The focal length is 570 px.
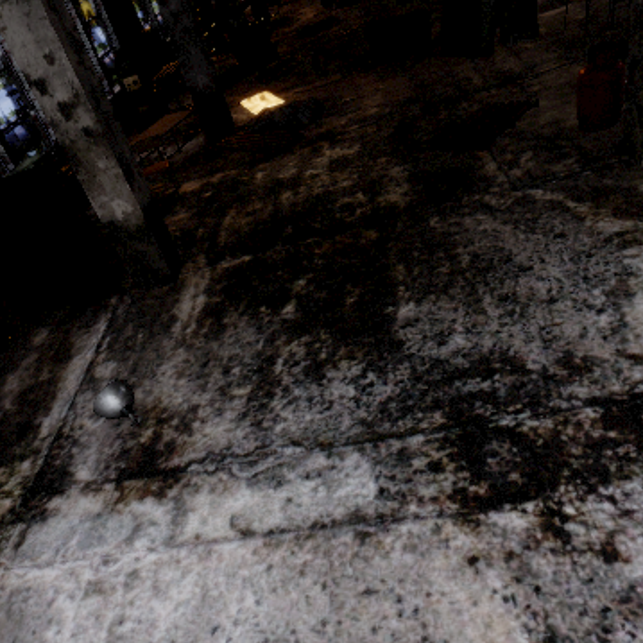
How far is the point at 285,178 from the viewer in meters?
9.46

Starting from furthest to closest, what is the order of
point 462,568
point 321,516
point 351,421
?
point 351,421 → point 321,516 → point 462,568

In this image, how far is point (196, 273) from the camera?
757cm

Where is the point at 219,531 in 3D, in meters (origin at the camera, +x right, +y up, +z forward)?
(-0.75, -1.54, 4.00)

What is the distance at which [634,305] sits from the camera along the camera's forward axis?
16.1 ft

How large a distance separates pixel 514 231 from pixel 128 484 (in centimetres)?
459

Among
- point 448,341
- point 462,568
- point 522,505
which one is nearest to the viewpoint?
point 462,568

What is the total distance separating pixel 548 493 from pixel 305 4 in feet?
82.5

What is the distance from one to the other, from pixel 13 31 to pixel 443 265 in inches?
194

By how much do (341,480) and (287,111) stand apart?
9068 millimetres

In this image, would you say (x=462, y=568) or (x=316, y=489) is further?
(x=316, y=489)

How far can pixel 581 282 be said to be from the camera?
210 inches

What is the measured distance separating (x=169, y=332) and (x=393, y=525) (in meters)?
3.78

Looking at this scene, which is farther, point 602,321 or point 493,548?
point 602,321

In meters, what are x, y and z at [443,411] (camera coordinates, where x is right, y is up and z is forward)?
(0.91, -0.71, 4.46)

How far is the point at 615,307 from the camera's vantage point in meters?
4.96

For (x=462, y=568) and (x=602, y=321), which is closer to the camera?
(x=462, y=568)

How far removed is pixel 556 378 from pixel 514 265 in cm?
165

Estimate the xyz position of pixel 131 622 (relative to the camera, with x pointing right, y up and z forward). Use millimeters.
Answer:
(-1274, -2020, 3540)

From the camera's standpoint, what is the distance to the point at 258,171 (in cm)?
1011

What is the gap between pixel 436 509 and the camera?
3749mm

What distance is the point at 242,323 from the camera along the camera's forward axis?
6247mm

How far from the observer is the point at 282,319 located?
6.10 meters
